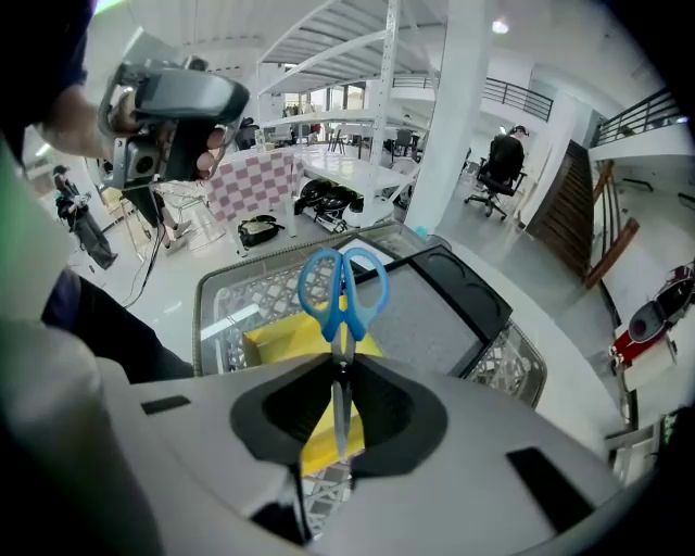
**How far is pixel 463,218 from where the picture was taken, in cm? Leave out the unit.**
152.5

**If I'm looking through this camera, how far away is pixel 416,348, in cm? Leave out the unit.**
19.7

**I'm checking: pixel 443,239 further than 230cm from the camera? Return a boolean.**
false

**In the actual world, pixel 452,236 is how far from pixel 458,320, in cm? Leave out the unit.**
130.7

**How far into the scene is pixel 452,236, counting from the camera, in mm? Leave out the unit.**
1237

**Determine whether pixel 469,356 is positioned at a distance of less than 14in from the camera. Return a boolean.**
true

